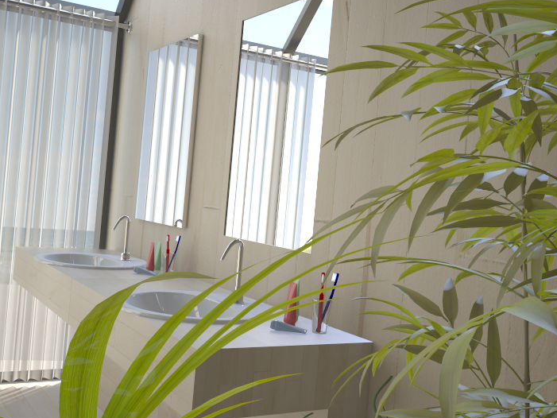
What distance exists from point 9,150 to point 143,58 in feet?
2.87

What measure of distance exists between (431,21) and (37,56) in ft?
8.71

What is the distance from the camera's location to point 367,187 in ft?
6.65

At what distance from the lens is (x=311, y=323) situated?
7.11 ft

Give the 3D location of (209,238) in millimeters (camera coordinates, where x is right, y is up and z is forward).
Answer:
(-287, -121, 2947)

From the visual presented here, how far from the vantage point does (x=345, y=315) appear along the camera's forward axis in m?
2.08

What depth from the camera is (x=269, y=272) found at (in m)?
0.22

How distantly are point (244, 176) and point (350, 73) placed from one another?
2.42 ft

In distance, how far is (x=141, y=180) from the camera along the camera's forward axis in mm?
3659

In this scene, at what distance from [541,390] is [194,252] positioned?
6.12 ft

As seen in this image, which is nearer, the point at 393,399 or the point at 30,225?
the point at 393,399

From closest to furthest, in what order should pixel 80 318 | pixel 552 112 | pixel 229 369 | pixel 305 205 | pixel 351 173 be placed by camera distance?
pixel 552 112, pixel 229 369, pixel 351 173, pixel 305 205, pixel 80 318

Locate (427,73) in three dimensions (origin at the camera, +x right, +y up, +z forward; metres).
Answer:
(0.39, 0.36, 1.84)

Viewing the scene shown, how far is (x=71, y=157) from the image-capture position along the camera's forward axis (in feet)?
13.0

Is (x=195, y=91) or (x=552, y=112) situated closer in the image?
(x=552, y=112)

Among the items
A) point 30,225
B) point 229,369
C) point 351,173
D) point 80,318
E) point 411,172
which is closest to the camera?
point 229,369

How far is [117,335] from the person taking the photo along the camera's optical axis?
2210 millimetres

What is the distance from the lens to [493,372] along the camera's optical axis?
866 millimetres

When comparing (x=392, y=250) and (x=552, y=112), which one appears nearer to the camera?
(x=552, y=112)

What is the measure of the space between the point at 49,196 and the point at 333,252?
2300 millimetres

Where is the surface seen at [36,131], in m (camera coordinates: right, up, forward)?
(-1.32, 0.42, 3.89)

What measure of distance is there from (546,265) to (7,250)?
3.54 meters

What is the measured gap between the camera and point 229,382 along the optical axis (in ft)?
5.71
